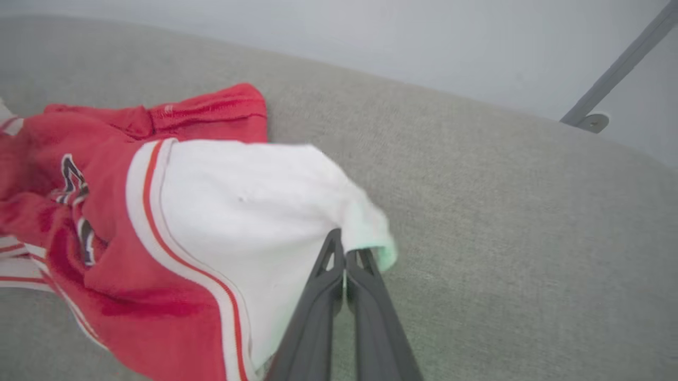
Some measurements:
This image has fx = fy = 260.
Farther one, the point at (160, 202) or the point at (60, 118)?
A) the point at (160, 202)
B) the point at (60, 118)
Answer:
B)
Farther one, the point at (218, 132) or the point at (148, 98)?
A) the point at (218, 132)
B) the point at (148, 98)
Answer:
B)
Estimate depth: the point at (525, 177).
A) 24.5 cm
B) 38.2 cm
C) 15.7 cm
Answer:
A)
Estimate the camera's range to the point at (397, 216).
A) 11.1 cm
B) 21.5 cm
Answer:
B)
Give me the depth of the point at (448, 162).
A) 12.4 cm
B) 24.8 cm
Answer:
B)
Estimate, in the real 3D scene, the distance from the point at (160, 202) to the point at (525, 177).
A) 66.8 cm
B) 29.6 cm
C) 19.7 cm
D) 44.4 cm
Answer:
B)
